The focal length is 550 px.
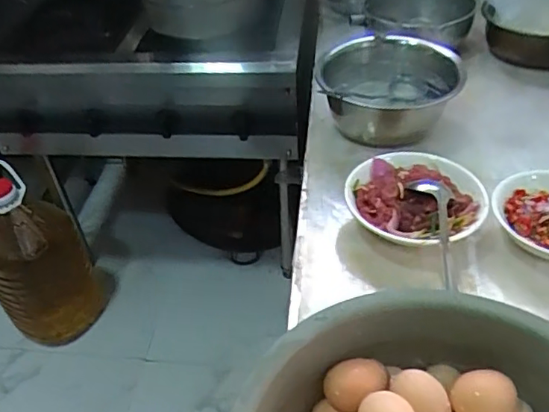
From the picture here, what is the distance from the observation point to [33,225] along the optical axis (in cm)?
126.5

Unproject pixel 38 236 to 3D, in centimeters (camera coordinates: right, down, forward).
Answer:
(-55.2, 7.2, 126.4)

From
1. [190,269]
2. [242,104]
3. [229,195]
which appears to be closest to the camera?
[242,104]

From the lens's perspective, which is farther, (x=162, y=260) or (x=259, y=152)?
(x=162, y=260)

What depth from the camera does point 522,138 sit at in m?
0.837

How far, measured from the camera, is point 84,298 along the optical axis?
4.565 ft

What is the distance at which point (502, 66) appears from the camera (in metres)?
1.016

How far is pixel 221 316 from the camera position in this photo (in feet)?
4.719

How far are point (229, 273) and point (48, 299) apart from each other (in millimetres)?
471

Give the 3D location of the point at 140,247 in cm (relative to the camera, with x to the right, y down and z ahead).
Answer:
(-39.3, 12.2, 160.4)

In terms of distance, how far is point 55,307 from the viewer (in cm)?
132.7

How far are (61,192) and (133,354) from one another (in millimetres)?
466

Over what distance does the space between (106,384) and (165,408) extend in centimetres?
18.0

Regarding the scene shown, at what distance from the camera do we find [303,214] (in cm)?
74.0

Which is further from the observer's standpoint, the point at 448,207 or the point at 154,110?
the point at 154,110

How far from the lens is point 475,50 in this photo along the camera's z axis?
40.91 inches

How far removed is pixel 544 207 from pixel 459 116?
0.220 meters

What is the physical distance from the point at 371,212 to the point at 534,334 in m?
0.250

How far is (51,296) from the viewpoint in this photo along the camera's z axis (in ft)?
4.255

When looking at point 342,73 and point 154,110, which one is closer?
point 342,73

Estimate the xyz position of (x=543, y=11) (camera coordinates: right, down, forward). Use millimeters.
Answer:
(488, -354, 1039)

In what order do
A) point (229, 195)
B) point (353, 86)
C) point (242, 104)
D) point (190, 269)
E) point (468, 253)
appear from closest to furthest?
point (468, 253) → point (353, 86) → point (242, 104) → point (229, 195) → point (190, 269)

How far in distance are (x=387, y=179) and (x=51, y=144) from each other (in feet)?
3.002
